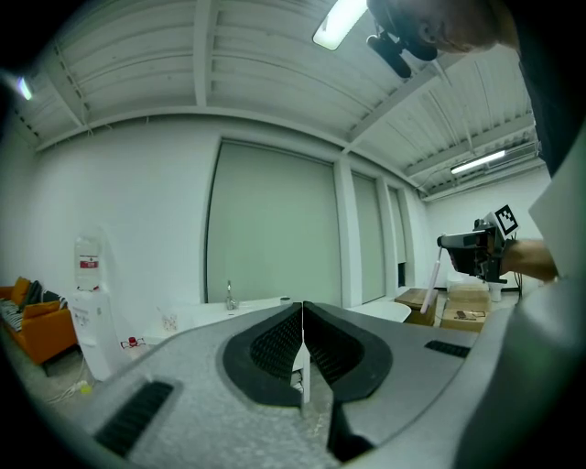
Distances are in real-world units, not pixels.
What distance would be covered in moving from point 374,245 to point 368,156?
1446 millimetres

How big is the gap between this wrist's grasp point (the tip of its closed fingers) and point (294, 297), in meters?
1.459

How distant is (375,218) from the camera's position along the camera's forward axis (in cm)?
217.6

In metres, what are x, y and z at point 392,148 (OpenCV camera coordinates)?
(1.647, -1.455, 1.837)

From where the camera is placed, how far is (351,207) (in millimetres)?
1748

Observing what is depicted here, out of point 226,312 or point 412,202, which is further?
point 412,202

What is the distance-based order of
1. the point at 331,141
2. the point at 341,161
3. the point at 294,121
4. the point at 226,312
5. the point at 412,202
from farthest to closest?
the point at 412,202, the point at 341,161, the point at 331,141, the point at 294,121, the point at 226,312

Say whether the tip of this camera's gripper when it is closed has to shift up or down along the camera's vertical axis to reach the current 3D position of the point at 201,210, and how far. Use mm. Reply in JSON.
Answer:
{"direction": "up", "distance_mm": 262}

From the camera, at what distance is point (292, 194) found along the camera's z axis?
5.270 ft

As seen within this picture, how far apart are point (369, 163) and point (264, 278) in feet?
8.034

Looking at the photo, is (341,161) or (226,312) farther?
(341,161)

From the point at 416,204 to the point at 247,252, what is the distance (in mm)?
3819

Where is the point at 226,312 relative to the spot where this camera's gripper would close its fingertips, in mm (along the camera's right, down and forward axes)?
(-528, 543, 794)

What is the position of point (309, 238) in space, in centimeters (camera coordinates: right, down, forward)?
(16.2, 5.0, 160.4)

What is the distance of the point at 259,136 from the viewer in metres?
1.375

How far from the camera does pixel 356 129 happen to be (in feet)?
4.963

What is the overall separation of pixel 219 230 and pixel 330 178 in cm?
160.5

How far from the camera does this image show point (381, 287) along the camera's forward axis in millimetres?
2026

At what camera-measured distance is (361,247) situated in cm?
192.7

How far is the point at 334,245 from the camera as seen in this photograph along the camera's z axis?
5.719 feet

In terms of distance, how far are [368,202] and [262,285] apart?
2.067 meters

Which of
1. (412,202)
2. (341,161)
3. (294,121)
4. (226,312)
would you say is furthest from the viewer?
(412,202)

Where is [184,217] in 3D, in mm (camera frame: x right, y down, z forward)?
(-936, -143, 983)

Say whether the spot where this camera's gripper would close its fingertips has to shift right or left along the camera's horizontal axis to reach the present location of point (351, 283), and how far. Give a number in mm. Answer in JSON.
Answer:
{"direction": "right", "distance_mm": 677}

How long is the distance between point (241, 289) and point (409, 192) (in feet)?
12.582

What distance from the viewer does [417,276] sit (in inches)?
89.71

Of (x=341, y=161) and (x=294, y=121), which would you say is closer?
(x=294, y=121)
